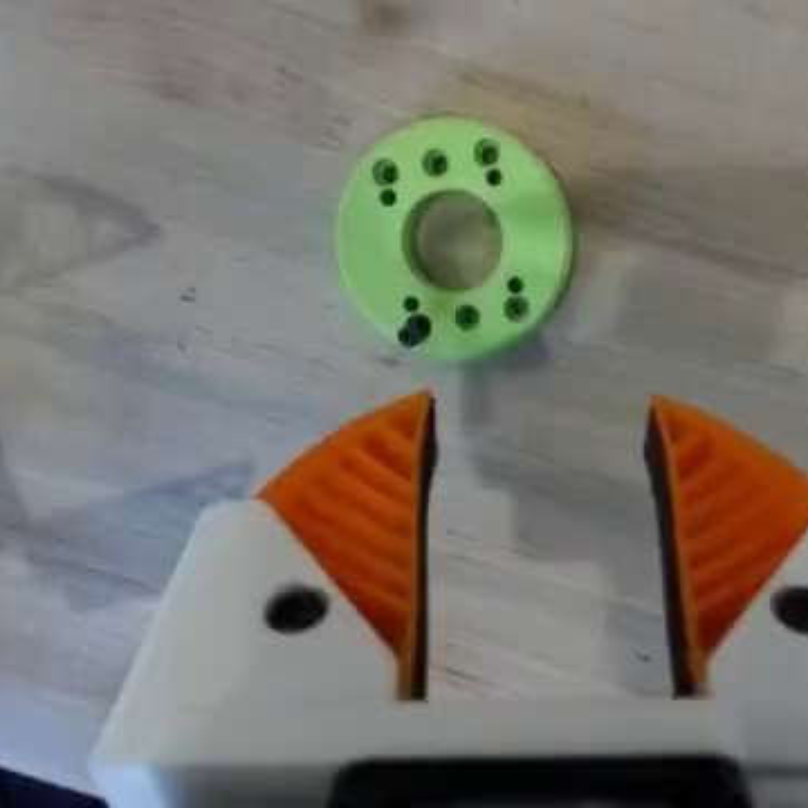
The green disc measures 3.4 inches across.
The distance from the camera to the green disc is 11.9 inches.
